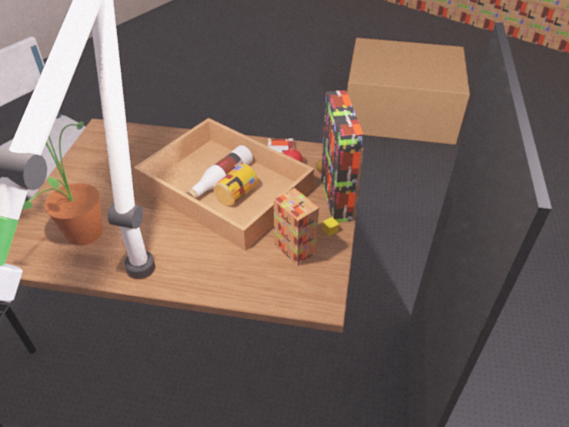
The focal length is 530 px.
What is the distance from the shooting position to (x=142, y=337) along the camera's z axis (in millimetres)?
2203

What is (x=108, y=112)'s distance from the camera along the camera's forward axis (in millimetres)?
1043

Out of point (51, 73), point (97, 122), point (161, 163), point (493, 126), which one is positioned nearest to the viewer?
point (51, 73)

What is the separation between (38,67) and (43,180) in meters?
1.803

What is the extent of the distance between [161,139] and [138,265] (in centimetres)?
55.7

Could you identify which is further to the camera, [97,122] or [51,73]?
[97,122]

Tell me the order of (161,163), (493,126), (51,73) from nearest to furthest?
(51,73) → (493,126) → (161,163)

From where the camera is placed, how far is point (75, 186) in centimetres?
136.1

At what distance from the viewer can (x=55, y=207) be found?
4.281ft

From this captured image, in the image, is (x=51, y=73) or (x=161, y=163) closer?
(x=51, y=73)

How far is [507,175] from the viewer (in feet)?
3.482

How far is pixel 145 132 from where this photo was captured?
5.651 feet

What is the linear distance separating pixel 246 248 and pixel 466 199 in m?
0.601

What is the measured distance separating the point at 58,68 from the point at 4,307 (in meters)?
0.370

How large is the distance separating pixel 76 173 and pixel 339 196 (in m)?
0.790

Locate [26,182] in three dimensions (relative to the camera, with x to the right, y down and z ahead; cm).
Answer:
(-36.5, -4.4, 75.8)

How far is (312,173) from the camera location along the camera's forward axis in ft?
4.866

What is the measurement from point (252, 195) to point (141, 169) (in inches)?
12.44

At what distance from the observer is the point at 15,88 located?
230.1 centimetres

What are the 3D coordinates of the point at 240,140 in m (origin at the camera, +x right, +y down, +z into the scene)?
(-0.132, -0.218, 1.597)

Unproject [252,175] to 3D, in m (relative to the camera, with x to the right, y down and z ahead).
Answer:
(-0.088, -0.106, 1.476)

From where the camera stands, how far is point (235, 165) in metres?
1.528
